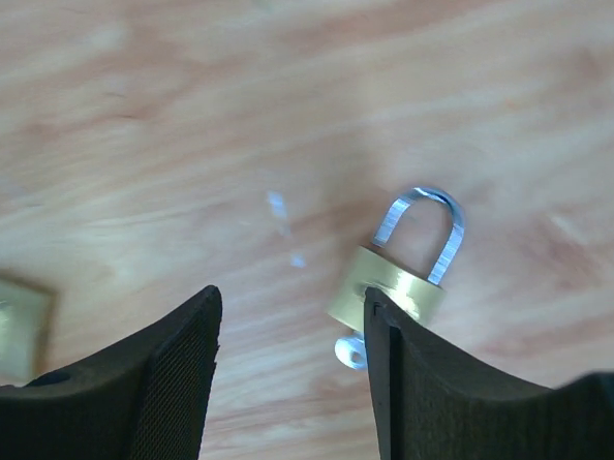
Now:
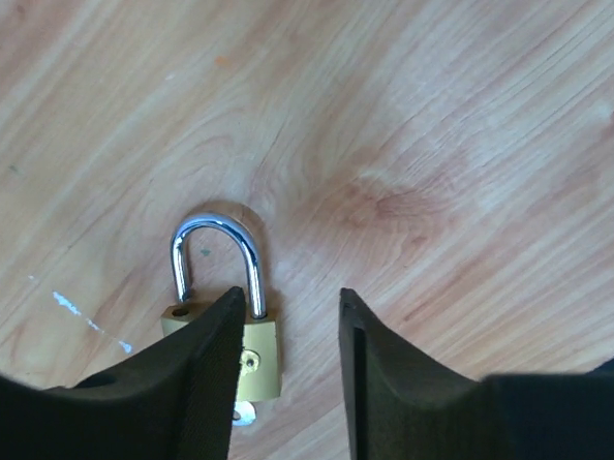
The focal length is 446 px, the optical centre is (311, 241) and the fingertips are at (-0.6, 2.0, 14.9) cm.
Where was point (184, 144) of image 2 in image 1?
[449, 139]
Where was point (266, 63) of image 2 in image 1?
[536, 120]
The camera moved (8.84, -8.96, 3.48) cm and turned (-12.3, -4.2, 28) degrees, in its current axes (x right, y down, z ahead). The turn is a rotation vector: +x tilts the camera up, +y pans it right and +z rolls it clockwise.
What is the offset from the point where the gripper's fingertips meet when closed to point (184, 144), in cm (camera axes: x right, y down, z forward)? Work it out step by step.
Same point in image 1: (449, 139)
Lens distortion: small
With the camera's turn undone = (449, 139) rotated by (12.3, 4.2, -28) degrees = (402, -38)
Parallax in x = 402 − 184 = 218 px
Pixels from centre = 402 − 311 = 91 px
Depth = (focal length × move right − pixels from centre × move ahead) ÷ parallax = (446 × 8.84 − 91 × 3.48) ÷ 218 = (3942.64 − 316.68) ÷ 218 = 3625.96 ÷ 218 = 16.6 cm
Right of the camera = (x − centre x) × depth ÷ focal length = (184 − 311) × 16.6 ÷ 446 = -4.7 cm
Down from the camera = (y − centre y) × depth ÷ focal length = (144 − 241) × 16.6 ÷ 446 = -3.6 cm
From the fingertips = (right, down, depth) − fingertips = (-4.7, -3.6, 16.6) − (-0.6, 2.0, 14.9) = (-4.1, -5.6, 1.7) cm
Between the fingers? no
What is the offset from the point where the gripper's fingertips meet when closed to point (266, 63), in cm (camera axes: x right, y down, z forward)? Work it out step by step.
Same point in image 1: (536, 120)
Lens distortion: small
With the camera's turn undone = (536, 120) rotated by (12.3, 4.2, -28) degrees = (484, -114)
Parallax in x = 484 − 266 = 218 px
Pixels from centre = 484 − 311 = 173 px
Depth = (focal length × move right − pixels from centre × move ahead) ÷ parallax = (446 × 8.84 − 173 × 3.48) ÷ 218 = (3942.64 − 602.04) ÷ 218 = 3340.6 ÷ 218 = 15.3 cm
Right of the camera = (x − centre x) × depth ÷ focal length = (266 − 311) × 15.3 ÷ 446 = -1.5 cm
Down from the camera = (y − centre y) × depth ÷ focal length = (63 − 241) × 15.3 ÷ 446 = -6.1 cm
From the fingertips = (right, down, depth) − fingertips = (-1.5, -6.1, 15.3) − (-0.6, 2.0, 14.9) = (-0.9, -8.1, 0.4) cm
Between the fingers? no
